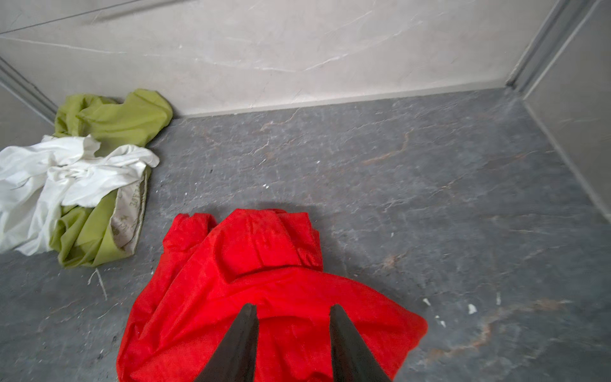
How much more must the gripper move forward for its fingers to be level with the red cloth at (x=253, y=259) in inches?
5.4 inches
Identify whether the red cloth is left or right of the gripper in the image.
left
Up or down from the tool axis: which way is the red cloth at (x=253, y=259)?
down
